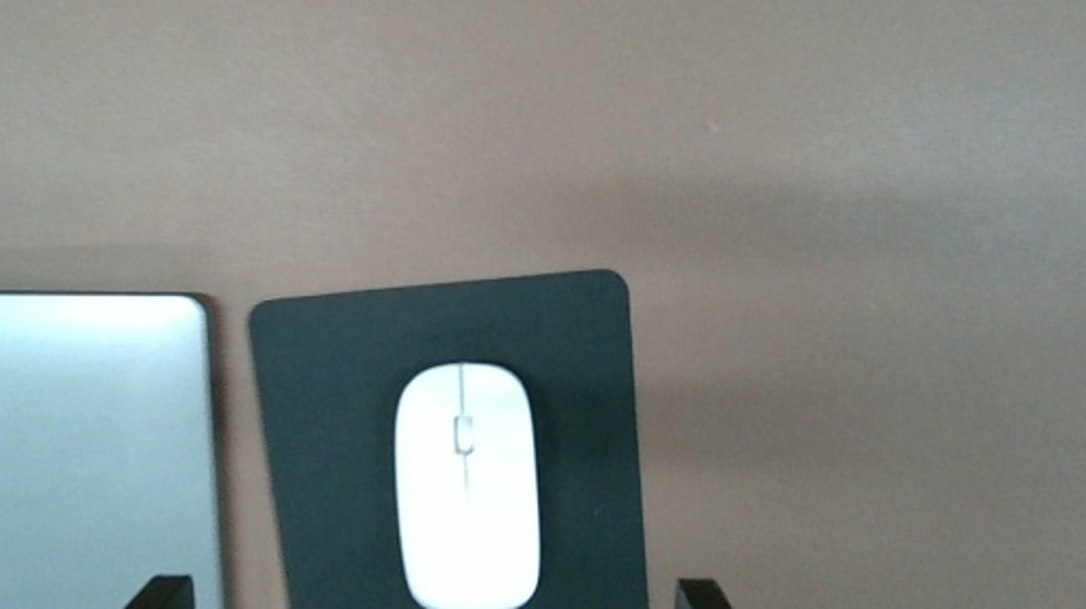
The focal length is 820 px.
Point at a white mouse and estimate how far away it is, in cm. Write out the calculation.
Location: (467, 494)
Edges: (398, 494), (537, 485)
Apparent span = √((537 − 398)² + (494 − 485)²) = 139 px
Actual span ≈ 5.9 cm
Depth = focal length × actual span / apparent span = 820 × 5.9 / 139 = 34.8 cm
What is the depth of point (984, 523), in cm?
36.1
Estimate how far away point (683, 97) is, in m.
0.334
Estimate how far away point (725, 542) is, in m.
0.364
